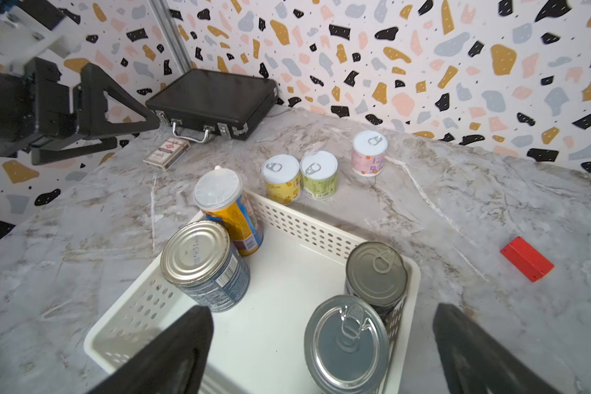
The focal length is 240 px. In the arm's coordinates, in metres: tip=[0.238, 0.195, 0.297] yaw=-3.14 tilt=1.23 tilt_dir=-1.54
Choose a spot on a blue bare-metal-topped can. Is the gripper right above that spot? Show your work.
Blue bare-metal-topped can: pixel (346, 345)
Spot straight below the gripper: (337, 378)
Error right in the image ≈ 0.009 m
Error up in the image ≈ 0.025 m
Image right, in the arm's axes = (cos(yaw), sin(yaw)) = (cos(-3.14), sin(-3.14)) = (-1.000, -0.002)
Image up, in the arm's axes = (-sin(yaw), cos(yaw)) = (0.002, -1.000)
Move = error right × image right + error up × image up = 0.009 × (-1.000, -0.002) + 0.025 × (0.002, -1.000) = (-0.009, -0.025) m
Goal = tip + move = (0.238, 0.195) + (-0.009, -0.025) = (0.229, 0.170) m
Length of the move = √((-0.009)² + (-0.025)²) = 0.027 m
Lined up (within 0.02 m)? 0.027 ≥ 0.02, so no
